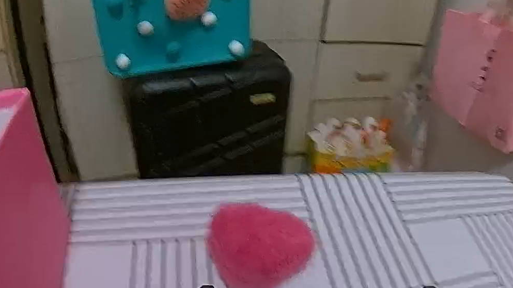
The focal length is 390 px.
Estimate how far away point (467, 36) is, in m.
0.800
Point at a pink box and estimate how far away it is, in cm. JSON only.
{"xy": [8, 254], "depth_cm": 13.3}
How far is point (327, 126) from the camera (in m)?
1.172
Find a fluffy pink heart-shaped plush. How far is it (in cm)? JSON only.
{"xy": [258, 248], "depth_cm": 21.4}
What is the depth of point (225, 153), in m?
0.827
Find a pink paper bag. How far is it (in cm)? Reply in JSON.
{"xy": [487, 73], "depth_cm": 77.0}
